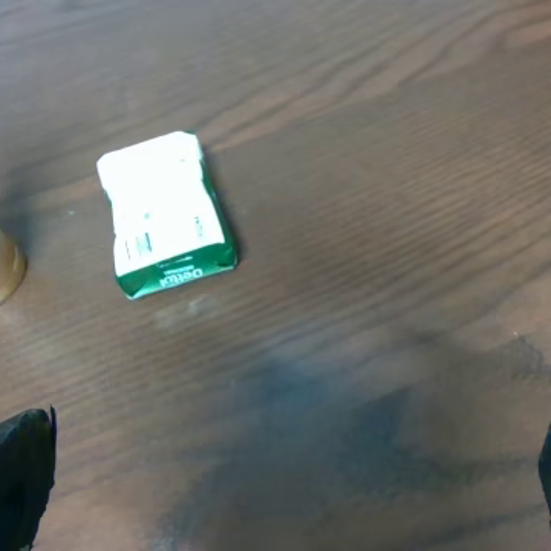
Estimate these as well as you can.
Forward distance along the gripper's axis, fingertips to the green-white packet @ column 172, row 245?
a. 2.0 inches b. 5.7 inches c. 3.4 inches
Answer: b
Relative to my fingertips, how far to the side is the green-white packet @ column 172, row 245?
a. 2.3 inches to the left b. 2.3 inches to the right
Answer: a
